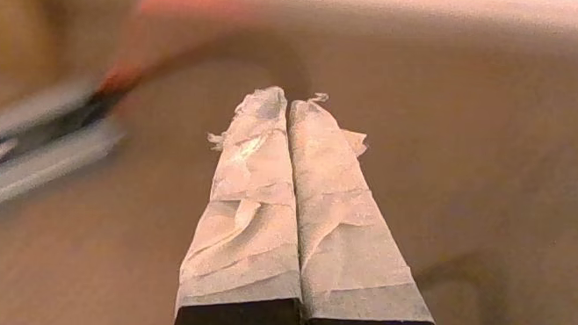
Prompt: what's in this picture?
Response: two gripper fingers wrapped in wrinkled, pale tape sit close together over a brown surface, with a blurry grey, black and red-orange object off to the left.

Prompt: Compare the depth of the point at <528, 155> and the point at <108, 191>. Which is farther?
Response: the point at <528, 155>

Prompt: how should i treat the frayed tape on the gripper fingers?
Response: gently, without pulling loose edges

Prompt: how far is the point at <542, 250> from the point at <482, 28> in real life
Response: roughly 30.5 centimeters

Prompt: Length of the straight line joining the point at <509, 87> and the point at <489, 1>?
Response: roughly 13.0 centimeters

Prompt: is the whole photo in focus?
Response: no, the gripper fingers are fairly clear but the background is very blurry.

